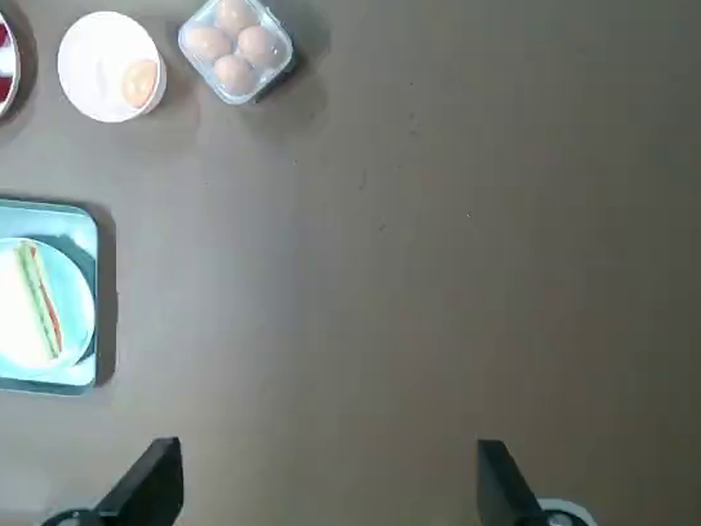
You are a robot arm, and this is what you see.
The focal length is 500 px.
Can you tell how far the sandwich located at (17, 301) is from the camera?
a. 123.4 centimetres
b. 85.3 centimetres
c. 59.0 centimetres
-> c. 59.0 centimetres
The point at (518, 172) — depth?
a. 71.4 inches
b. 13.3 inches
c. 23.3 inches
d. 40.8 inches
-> c. 23.3 inches
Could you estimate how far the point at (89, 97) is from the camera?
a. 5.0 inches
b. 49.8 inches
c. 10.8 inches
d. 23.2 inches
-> d. 23.2 inches
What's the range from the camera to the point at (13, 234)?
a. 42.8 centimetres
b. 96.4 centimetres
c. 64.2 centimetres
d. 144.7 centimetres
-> c. 64.2 centimetres
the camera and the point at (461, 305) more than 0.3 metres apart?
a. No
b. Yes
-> b. Yes
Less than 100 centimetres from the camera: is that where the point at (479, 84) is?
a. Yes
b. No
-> a. Yes
